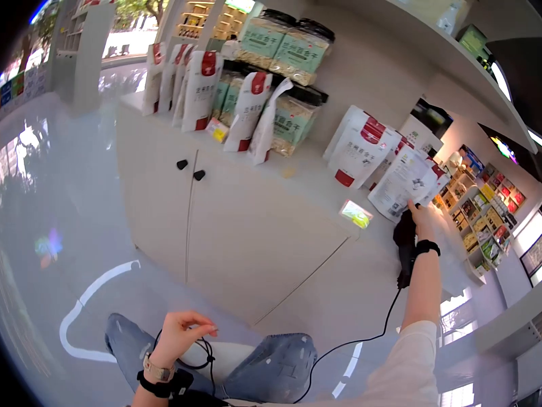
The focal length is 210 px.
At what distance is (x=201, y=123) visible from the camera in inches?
19.10

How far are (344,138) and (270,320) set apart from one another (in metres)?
0.73

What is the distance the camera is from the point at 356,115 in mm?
499

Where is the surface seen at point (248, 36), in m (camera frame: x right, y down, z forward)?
(-0.078, -0.469, 0.446)

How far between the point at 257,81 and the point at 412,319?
56.6cm

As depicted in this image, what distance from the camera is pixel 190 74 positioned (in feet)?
1.18

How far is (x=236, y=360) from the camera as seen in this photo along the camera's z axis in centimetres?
54.0

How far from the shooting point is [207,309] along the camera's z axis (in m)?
0.94

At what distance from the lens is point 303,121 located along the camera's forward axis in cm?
48.4

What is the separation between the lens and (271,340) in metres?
0.64

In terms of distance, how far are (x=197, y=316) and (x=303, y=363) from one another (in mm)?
460

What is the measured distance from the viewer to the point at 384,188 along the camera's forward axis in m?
0.52

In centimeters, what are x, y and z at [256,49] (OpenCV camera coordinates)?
(-5.3, -42.7, 46.2)

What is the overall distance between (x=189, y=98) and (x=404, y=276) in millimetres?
628

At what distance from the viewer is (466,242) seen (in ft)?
8.22

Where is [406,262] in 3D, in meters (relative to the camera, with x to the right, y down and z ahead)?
(0.306, 0.136, 0.390)
